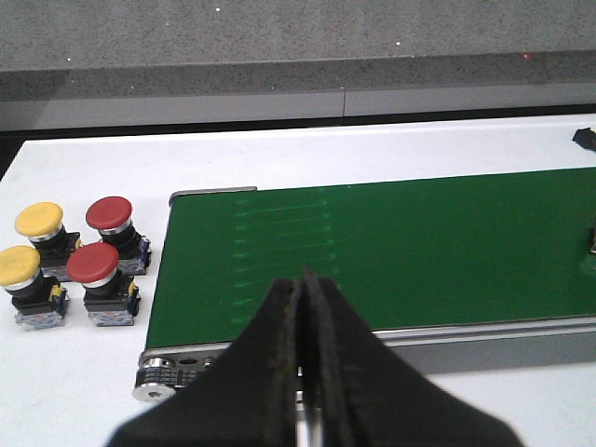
Operator: The spot at (153,288) is how far from the camera (cm)? Roughly is fine.
Robot: 43 centimeters
Operator: Distance, the spot at (47,196) to the spot at (506,365) (cm)? Roughly is fine.
Robot: 49 centimeters
Operator: Find the distance between the spot at (47,196) and the camera. (Unit: cm) Roughly is fine.
Robot: 52 centimeters
Operator: distance the spot at (475,278) and the spot at (551,120)
(Unit: cm) Roughly is fine.
Robot: 36 centimeters
Operator: Range to the spot at (424,159) (cm)? Roughly is fine.
Robot: 55 centimeters
Operator: What's the distance from my viewpoint to the spot at (475,278) (cm)? Roughly is fine.
Robot: 34 centimeters
Operator: what's the real distance the spot at (153,288) to the spot at (424,159)
(Unit: cm) Roughly is fine.
Robot: 34 centimeters
